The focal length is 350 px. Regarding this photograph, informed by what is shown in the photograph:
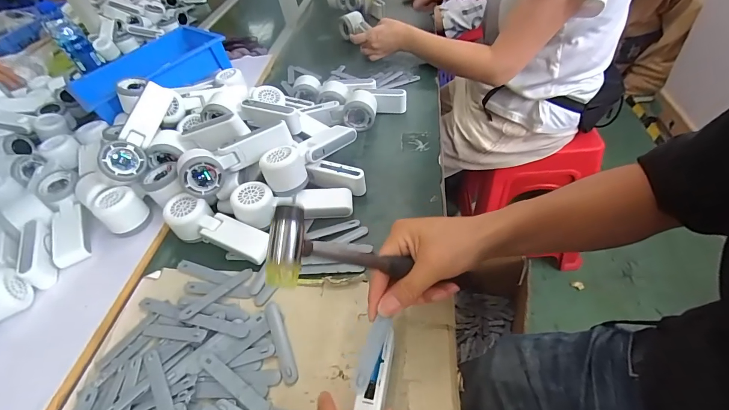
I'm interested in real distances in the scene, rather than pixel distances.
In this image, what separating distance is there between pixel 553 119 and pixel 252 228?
676 mm

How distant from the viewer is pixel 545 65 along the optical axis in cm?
71.5

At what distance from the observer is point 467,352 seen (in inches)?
38.73

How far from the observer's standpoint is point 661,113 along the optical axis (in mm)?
1449

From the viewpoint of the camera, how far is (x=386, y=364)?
32.5cm

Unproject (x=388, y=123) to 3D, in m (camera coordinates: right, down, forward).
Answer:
(0.045, -0.151, 0.647)

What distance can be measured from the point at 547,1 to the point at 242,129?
0.523 meters

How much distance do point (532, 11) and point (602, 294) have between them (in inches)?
34.35

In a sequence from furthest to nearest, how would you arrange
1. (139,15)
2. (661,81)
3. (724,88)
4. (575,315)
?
(661,81)
(724,88)
(139,15)
(575,315)

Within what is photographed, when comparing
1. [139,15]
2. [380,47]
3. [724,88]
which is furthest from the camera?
[724,88]

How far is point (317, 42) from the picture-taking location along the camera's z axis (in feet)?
3.110

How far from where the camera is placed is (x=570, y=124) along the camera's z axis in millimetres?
798

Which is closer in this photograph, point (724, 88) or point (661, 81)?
point (724, 88)

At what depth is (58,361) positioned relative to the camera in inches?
17.85

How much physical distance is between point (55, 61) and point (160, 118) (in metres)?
0.875

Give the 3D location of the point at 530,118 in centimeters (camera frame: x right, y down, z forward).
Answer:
(36.8, -19.2, 77.6)

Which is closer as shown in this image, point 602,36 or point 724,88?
point 602,36

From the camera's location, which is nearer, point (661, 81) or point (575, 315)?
point (575, 315)

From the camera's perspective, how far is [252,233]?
475mm

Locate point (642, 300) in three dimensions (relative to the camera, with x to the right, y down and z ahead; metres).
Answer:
(0.821, 0.282, 1.034)

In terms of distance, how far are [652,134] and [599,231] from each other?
1.409m

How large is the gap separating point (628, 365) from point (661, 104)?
1523 millimetres

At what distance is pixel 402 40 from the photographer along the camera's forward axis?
746 mm
